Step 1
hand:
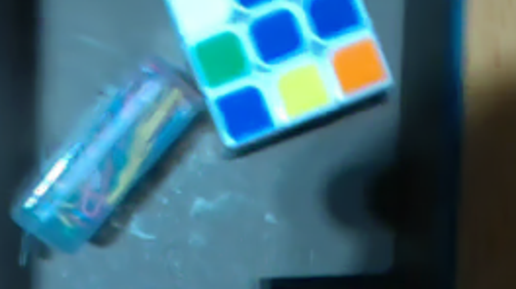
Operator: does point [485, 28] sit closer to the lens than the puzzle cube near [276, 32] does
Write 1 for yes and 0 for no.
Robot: 0
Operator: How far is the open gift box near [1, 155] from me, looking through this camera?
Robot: 29 cm
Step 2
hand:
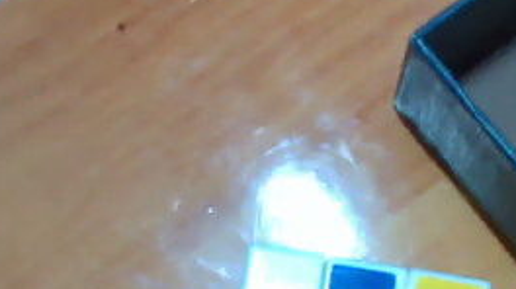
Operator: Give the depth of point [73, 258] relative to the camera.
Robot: 32 cm
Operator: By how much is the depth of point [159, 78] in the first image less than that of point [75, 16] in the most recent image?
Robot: 6 cm
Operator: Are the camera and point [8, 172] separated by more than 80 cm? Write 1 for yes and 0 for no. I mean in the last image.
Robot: 0
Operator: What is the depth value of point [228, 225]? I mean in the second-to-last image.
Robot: 33 cm
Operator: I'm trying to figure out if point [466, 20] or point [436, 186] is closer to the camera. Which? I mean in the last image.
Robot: Point [466, 20]
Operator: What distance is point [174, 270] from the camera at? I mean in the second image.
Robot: 32 cm
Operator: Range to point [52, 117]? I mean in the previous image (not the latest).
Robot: 33 cm
